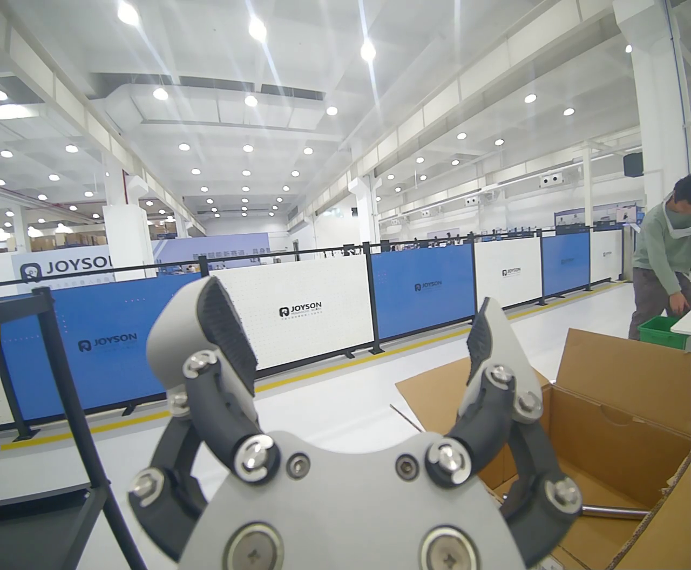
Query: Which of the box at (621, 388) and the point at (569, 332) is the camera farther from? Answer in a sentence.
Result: Of the box at (621, 388) and the point at (569, 332), the more distant from the viewpoint is the point at (569, 332).
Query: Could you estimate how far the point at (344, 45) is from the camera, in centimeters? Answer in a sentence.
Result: Seen from the camera, the point at (344, 45) lies at a depth of 460.2 cm.
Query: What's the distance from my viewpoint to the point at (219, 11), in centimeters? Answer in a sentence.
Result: Along the camera's viewing axis, the point at (219, 11) is 366.0 cm out.
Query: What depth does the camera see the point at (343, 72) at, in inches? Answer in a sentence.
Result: Looking through the camera, the point at (343, 72) is about 201.8 in away.
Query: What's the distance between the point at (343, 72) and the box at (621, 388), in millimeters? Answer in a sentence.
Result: The 3D distance between the point at (343, 72) and the box at (621, 388) comes to 6599 mm.
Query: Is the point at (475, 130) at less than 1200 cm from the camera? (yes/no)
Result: yes
